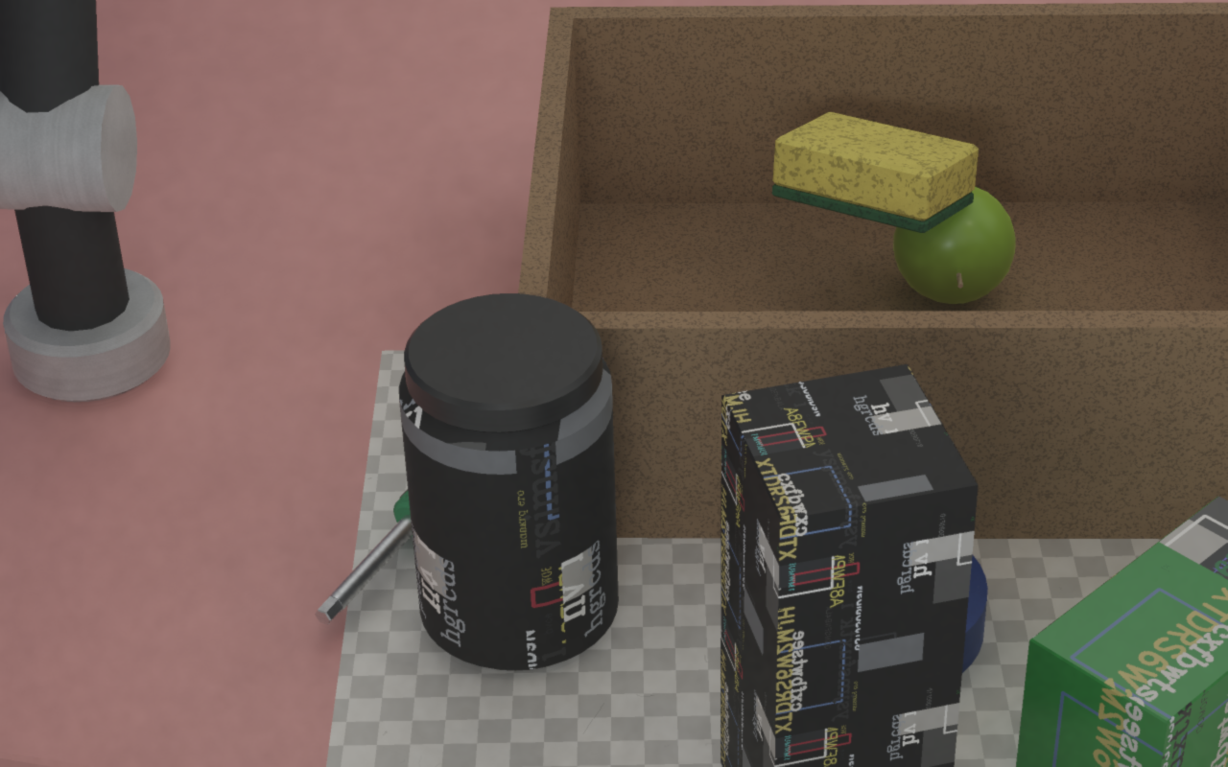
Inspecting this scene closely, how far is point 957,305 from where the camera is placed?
1257 millimetres

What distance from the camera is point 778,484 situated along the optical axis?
0.84 metres

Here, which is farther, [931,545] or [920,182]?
[920,182]

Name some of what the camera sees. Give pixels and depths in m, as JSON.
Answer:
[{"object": "sponge", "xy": [875, 172], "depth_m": 1.179}, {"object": "box", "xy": [842, 574], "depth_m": 0.848}]

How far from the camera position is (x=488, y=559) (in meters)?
1.00

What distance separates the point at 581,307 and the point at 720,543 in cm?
20.2

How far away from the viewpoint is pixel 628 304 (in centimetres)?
126.5

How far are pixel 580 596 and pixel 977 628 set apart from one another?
0.564 ft

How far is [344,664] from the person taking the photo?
3.450ft

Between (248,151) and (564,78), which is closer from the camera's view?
(564,78)

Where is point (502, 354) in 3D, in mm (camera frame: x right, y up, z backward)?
(-46, 12, -985)

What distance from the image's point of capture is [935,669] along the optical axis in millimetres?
887

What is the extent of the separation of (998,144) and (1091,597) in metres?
0.42

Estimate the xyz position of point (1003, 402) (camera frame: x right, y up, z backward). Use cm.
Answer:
(17.3, -0.8, -106.2)

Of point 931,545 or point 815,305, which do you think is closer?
point 931,545

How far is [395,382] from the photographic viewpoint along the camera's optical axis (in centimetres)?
121.9

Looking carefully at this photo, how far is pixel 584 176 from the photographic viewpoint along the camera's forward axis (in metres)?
1.33

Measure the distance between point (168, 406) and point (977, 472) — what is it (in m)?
0.41
